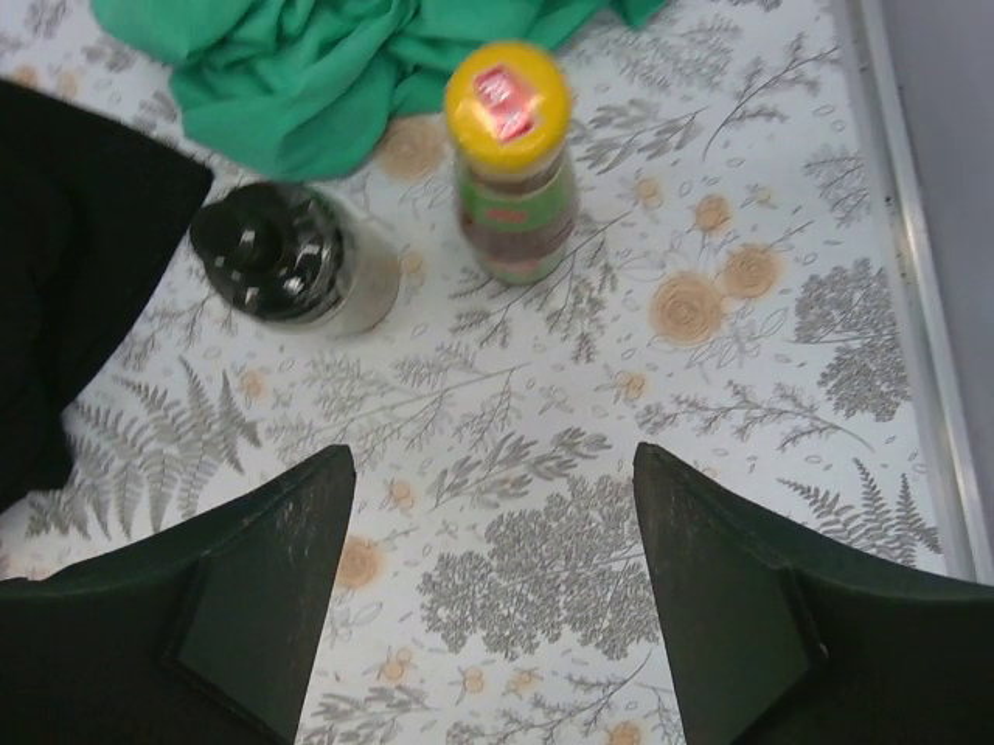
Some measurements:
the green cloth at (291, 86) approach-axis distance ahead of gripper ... 21.8 cm
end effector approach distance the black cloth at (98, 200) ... 21.5 cm
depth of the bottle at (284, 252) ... 23.1 cm
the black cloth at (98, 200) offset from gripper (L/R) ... Left: 22.6 cm
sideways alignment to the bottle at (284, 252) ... Left: 8.0 cm
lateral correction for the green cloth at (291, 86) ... Left
